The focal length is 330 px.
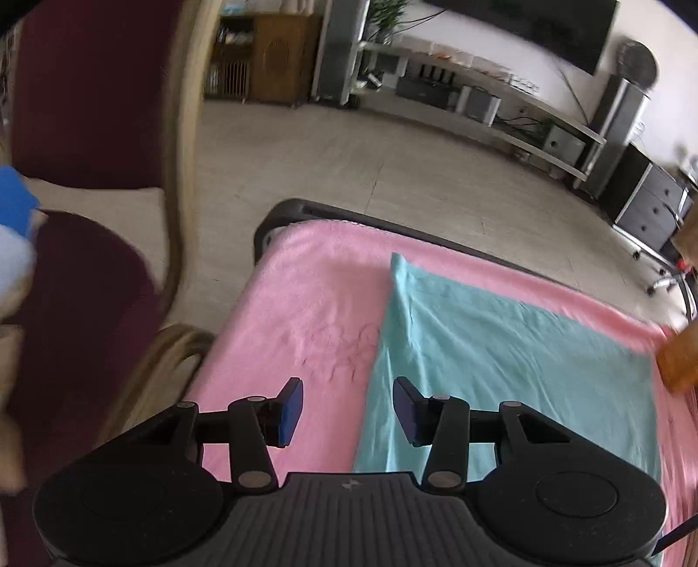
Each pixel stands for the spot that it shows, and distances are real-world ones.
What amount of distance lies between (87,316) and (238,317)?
124 millimetres

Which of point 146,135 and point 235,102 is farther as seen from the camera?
point 235,102

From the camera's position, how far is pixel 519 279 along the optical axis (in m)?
0.346

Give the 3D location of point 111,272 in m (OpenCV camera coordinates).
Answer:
(-0.186, -0.029, 0.203)

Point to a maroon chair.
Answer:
[87, 130]

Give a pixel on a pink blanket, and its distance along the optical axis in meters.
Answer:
(305, 313), 0.269 meters

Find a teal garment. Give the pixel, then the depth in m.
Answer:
(501, 349), 0.280 m

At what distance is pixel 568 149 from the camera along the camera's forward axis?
1589 mm

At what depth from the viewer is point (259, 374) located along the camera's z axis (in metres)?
0.226

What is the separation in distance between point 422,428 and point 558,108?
2.382m

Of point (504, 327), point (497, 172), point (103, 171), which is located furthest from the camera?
point (497, 172)

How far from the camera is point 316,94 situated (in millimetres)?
1730

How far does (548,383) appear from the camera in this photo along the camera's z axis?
10.41 inches

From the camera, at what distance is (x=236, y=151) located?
1239mm

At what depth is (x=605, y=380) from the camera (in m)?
0.282

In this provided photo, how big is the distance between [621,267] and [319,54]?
84.45 inches

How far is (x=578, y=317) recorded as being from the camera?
0.336 m

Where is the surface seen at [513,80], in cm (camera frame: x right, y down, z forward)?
(100.5, -141.3, 144.7)

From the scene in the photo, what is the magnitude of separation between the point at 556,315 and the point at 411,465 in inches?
10.19

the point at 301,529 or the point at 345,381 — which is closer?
the point at 301,529
